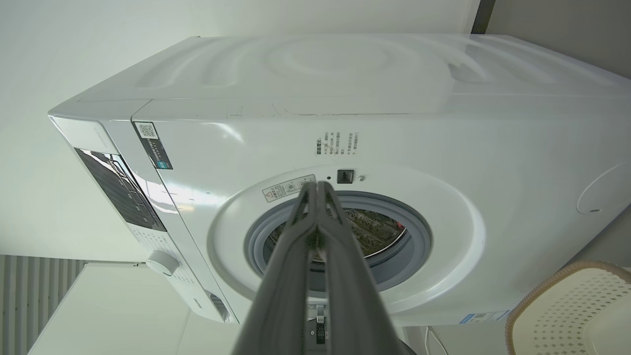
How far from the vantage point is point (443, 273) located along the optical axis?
50.2cm

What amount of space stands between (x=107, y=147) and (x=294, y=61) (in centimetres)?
30.8

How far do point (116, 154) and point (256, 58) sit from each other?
28.1 centimetres

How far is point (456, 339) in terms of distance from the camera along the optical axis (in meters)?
0.93

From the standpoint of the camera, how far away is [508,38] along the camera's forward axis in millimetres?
625

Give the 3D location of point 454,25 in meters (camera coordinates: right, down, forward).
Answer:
(0.428, -0.449, 0.726)

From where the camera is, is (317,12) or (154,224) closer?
(154,224)

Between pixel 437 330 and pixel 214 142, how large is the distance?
1.29m

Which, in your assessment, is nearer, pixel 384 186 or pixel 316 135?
pixel 316 135

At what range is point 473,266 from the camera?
1.481ft

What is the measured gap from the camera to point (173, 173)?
1.025 feet

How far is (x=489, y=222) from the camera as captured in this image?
1.212 feet

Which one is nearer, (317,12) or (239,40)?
(239,40)

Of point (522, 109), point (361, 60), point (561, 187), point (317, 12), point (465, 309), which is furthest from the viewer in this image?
point (317, 12)

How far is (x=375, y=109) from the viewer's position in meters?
0.27

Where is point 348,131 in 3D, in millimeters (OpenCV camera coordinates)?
(39, -47, 272)

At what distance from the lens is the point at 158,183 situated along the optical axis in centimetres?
32.6

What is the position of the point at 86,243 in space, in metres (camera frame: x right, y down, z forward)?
(-1.284, 0.394, 1.333)

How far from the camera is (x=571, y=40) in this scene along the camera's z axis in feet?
1.55

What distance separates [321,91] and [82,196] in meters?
1.40

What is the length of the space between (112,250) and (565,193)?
1.88 m

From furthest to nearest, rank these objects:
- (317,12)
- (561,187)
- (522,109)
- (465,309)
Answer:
1. (317,12)
2. (465,309)
3. (561,187)
4. (522,109)

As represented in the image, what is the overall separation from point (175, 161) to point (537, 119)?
423mm
